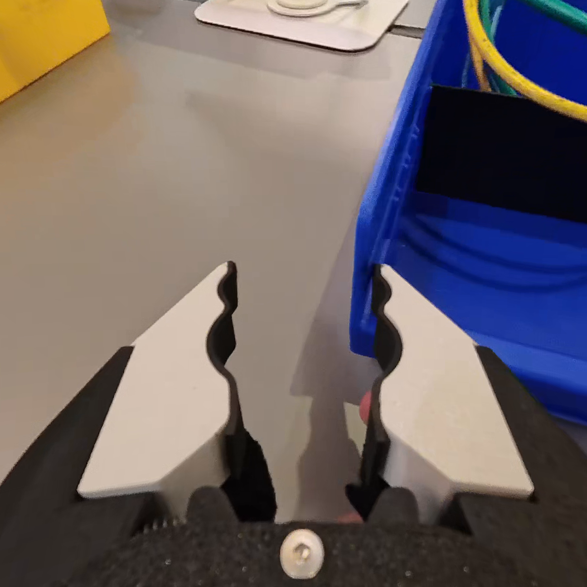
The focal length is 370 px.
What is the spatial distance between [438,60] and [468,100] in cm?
5.4

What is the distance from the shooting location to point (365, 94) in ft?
1.128

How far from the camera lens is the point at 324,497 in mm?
165

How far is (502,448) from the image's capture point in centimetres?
6.5

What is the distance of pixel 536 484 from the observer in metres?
0.059

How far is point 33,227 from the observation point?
0.273 meters

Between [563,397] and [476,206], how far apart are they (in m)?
0.154

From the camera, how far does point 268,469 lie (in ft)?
0.569

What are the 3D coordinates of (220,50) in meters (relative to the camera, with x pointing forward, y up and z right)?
(0.406, 0.262, -0.077)

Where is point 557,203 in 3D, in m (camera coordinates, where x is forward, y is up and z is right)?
(0.234, 0.059, 0.174)

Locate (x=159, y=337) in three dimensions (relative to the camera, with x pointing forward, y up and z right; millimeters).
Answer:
(96, -12, -34)

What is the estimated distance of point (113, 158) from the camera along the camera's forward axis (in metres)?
0.312

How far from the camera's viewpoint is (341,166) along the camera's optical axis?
29.1cm

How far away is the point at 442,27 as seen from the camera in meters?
0.206
